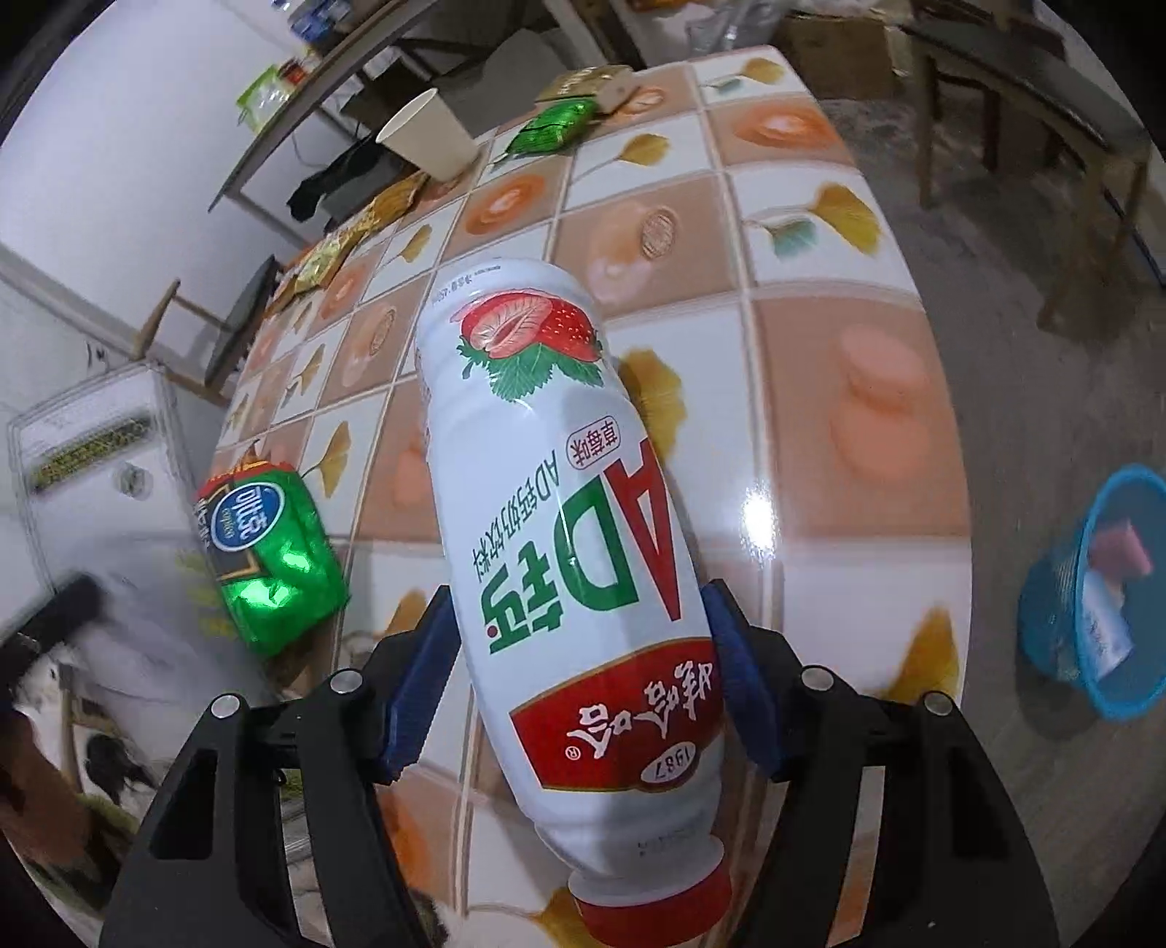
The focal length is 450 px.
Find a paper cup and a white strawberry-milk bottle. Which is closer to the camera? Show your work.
Paper cup: pixel (423, 133), depth ≈ 29.1 cm
White strawberry-milk bottle: pixel (576, 597), depth ≈ 8.2 cm
Comparison: 8.2 < 29.1
Closer to the camera: white strawberry-milk bottle
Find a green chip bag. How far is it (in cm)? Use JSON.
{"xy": [281, 580], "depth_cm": 20.1}
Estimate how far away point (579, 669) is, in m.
0.08
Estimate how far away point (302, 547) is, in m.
0.21
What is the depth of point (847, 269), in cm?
14.2
